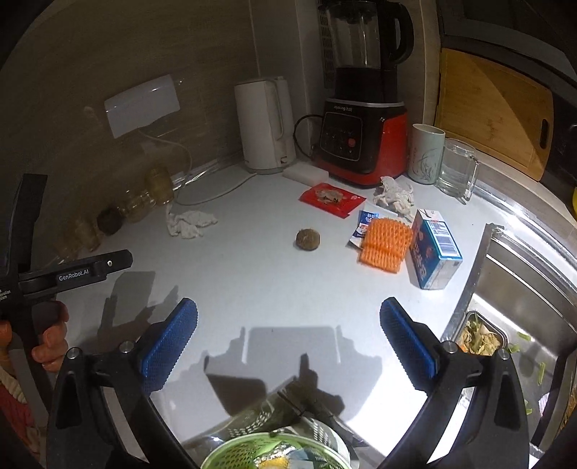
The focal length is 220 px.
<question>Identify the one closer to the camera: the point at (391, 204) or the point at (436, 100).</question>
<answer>the point at (391, 204)</answer>
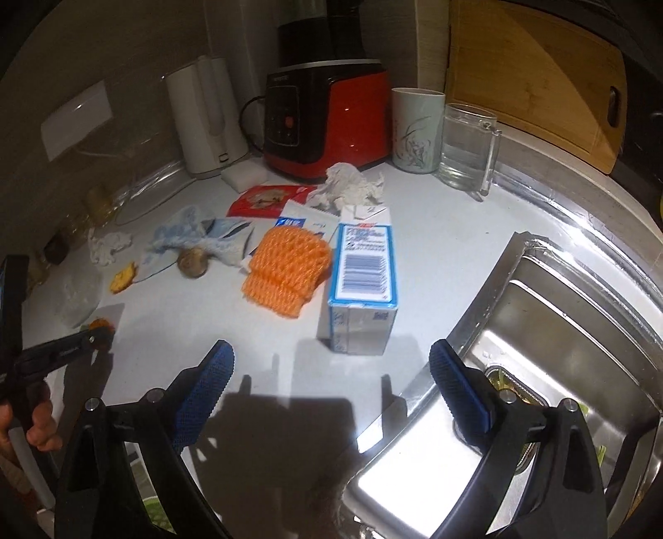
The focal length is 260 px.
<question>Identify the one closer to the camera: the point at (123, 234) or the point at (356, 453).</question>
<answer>the point at (356, 453)</answer>
